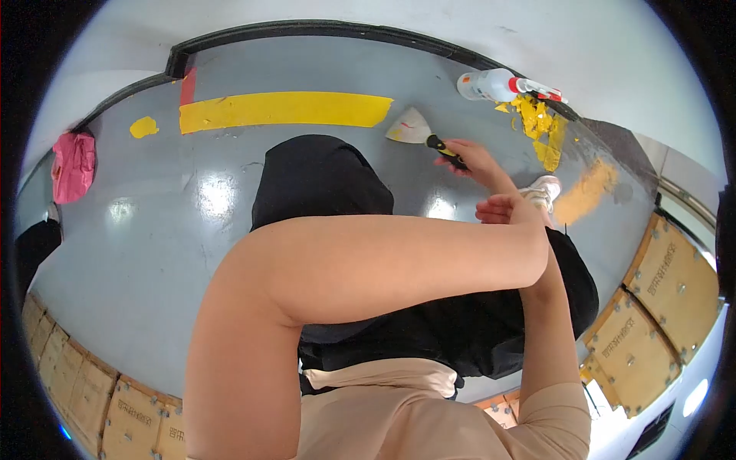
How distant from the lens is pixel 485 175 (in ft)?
1.23

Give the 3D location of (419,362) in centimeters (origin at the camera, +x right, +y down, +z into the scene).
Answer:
(6.6, 17.9, 32.2)

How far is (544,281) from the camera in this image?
266 mm

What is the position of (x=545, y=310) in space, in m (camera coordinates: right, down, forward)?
(0.227, 0.088, 0.248)

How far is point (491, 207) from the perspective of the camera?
272 millimetres

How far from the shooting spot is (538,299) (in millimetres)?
264

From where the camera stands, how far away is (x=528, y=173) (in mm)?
602

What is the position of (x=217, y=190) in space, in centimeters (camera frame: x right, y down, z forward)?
(-41.2, -14.0, 49.7)

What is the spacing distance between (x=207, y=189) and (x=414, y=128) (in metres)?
0.54

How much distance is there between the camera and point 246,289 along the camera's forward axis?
114 millimetres

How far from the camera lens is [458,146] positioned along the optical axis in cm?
40.5

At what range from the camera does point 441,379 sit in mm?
330

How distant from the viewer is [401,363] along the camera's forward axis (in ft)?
1.03
